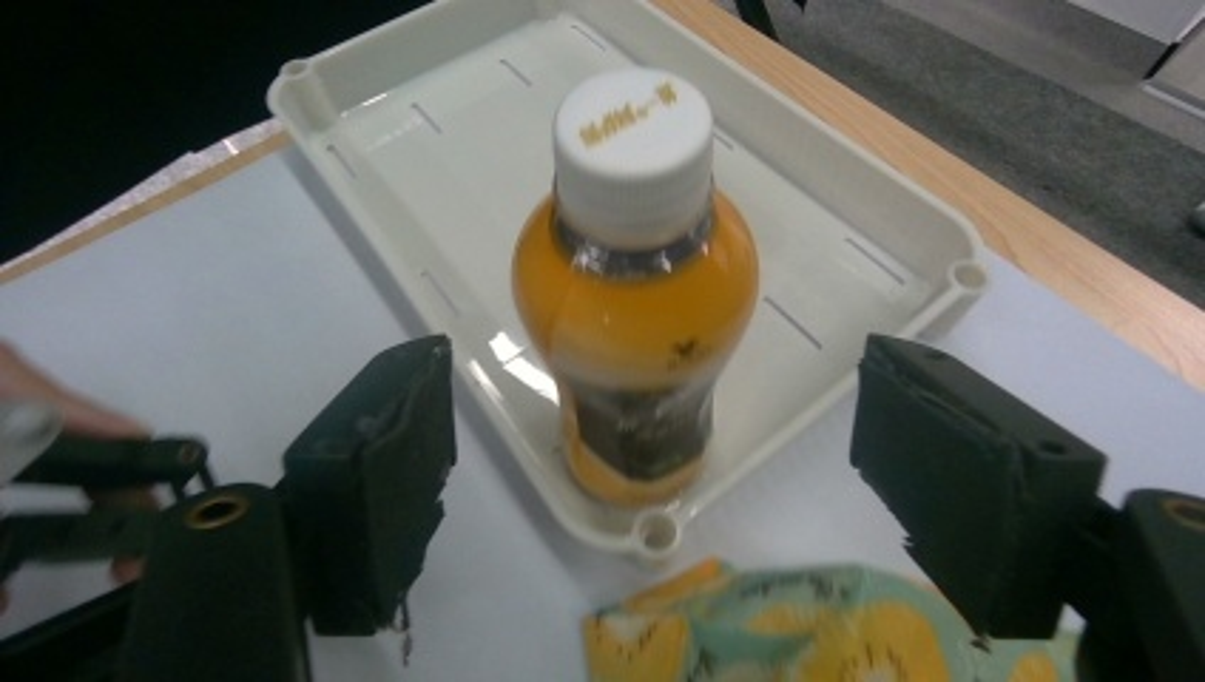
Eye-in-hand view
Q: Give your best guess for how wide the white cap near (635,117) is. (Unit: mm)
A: About 30 millimeters.
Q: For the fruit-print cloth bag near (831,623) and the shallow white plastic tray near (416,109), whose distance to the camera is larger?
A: The shallow white plastic tray.
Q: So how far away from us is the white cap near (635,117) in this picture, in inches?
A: About 4.6 inches.
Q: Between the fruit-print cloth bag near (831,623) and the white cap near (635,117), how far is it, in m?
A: About 0.139 meters.
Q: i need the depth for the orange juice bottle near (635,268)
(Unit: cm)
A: About 13.1 centimeters.
